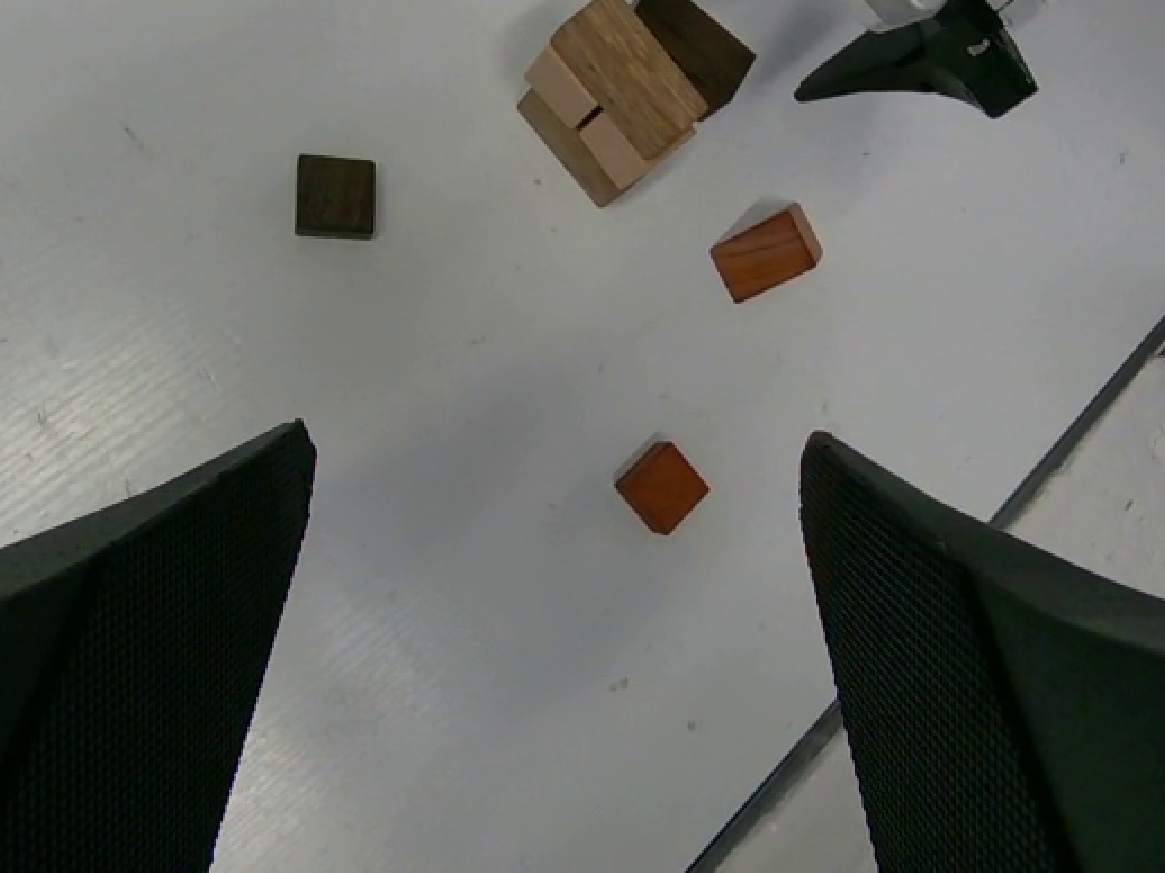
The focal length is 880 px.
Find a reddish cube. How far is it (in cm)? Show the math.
Position in the image: (664, 484)
Opposite edges: (634, 457), (687, 515)
Size in pixels = sqrt((687 - 634)**2 + (515 - 457)**2) = 79 px
Actual size ~ 3.4 cm
Distance from the camera = focal length * actual size / size in pixels = 880 * 3.4 / 79 = 37.9 cm
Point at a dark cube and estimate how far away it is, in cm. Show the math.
Position in the image: (333, 199)
Opposite edges: (333, 238), (337, 157)
Size in pixels = sqrt((337 - 333)**2 + (238 - 157)**2) = 81 px
Actual size ~ 3.2 cm
Distance from the camera = focal length * actual size / size in pixels = 880 * 3.2 / 81 = 34.8 cm
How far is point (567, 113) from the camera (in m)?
0.362
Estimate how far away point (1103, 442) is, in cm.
49.6
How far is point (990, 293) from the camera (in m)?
0.484
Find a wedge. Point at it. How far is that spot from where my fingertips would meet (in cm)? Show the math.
Where the fingertips would meet: at (551, 443), depth ~ 14.9 cm
Wedge: at (765, 253), depth ~ 41.4 cm
Forward = object depth - fingertip depth = 41.4 - 14.9 = 26.5 cm
Right of the fingertips ~ 9.0 cm
Down from the fingertips ~ -5.8 cm
Total distance = sqrt(forward**2 + right**2 + down**2) = sqrt(26.5**2 + 9.0**2 + (-5.8)**2) = 28.6 cm
